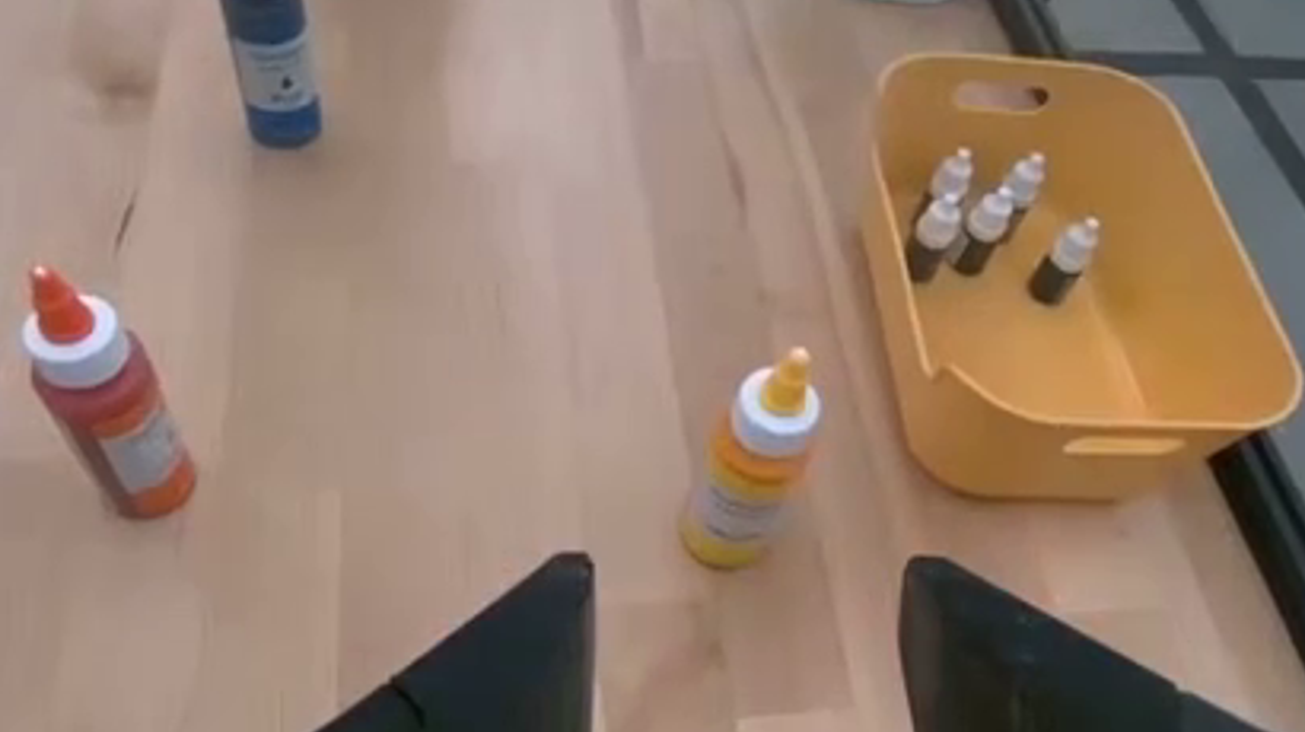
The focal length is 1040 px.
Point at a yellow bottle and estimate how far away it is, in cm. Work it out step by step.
Position in the image: (775, 412)
Opposite edges: (714, 436), (797, 478)
Size in pixels = √((797 - 714)² + (478 - 436)²) = 93 px
Physical size ≈ 3.1 cm
Depth = focal length · physical size / size in pixels = 1040 · 3.1 / 93 = 34.7 cm
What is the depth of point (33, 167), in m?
0.468
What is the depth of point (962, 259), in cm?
50.0
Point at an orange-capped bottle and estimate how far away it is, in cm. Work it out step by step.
Position in the image: (90, 364)
Opposite edges: (58, 419), (148, 359)
Size in pixels = √((148 - 58)² + (419 - 359)²) = 108 px
Physical size ≈ 3.3 cm
Depth = focal length · physical size / size in pixels = 1040 · 3.3 / 108 = 31.8 cm
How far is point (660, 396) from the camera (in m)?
0.449
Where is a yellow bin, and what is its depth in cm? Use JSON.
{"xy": [1109, 367], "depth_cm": 48.7}
